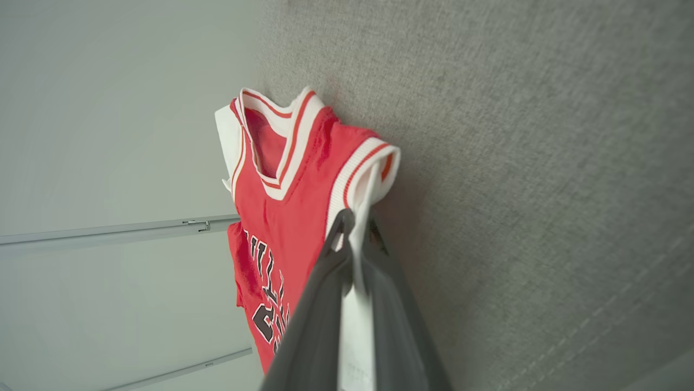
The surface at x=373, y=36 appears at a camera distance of 11.2 cm.
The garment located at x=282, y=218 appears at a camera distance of 18.5 cm.
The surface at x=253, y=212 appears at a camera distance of 25.5 cm.
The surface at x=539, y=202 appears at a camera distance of 8.3 cm.
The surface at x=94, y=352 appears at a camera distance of 89.2 cm.
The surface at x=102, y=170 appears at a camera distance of 61.4 cm.
